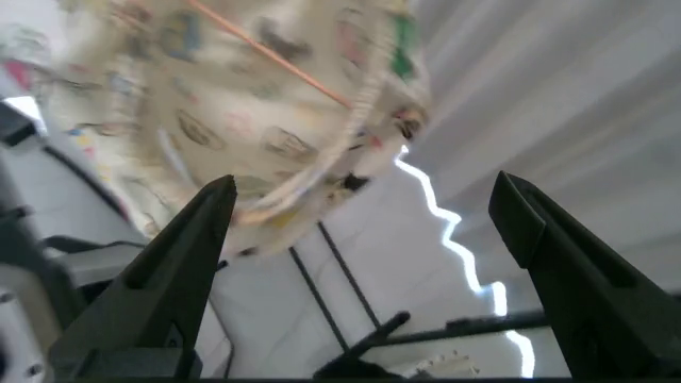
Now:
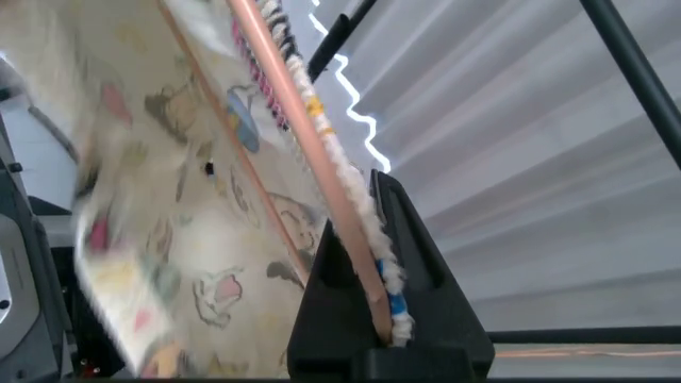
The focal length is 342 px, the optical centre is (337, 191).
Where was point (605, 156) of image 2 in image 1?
[652, 94]
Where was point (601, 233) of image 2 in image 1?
[658, 179]
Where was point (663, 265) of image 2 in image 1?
out of view
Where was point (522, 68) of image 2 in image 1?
[539, 15]
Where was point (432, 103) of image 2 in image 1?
[443, 72]
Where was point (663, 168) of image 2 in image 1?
out of view
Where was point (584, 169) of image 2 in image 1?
[627, 112]
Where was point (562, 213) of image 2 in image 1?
[607, 164]
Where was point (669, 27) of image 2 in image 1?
out of view
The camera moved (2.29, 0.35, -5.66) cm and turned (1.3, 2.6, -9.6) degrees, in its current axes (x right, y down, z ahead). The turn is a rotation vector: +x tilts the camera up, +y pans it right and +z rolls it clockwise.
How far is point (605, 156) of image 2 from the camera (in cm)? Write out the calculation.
In image 1: (652, 94)
Lens distortion: too large to triangulate
Depth by eye ≈ 84.8 cm
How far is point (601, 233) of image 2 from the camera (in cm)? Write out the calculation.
In image 1: (658, 179)
Lens distortion: too large to triangulate
Depth by eye ≈ 88.6 cm
